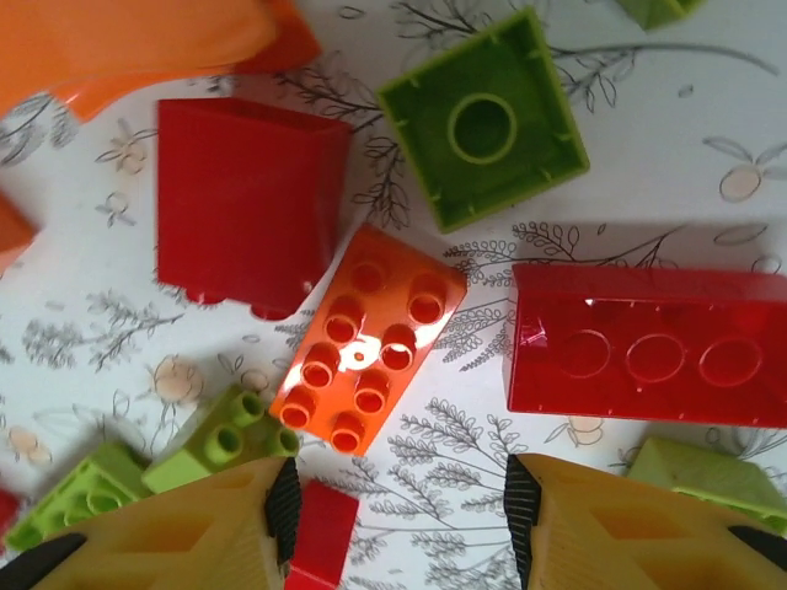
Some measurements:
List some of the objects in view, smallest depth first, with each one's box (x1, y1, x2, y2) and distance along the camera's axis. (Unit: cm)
- orange plastic object: [0, 0, 277, 116], 8.7 cm
- red toy brick: [157, 98, 352, 320], 9.3 cm
- green toy brick: [378, 9, 589, 232], 9.9 cm
- orange plastic object: [235, 0, 322, 74], 10.6 cm
- red toy brick: [505, 264, 787, 428], 10.6 cm
- orange plastic object: [53, 66, 232, 122], 11.7 cm
- orange plastic object: [269, 225, 466, 456], 12.3 cm
- green toy brick: [628, 438, 787, 535], 12.4 cm
- orange plastic object: [0, 193, 36, 273], 13.1 cm
- green toy brick: [143, 385, 300, 493], 13.2 cm
- red toy brick: [285, 481, 359, 590], 15.2 cm
- green toy brick: [5, 441, 151, 551], 16.0 cm

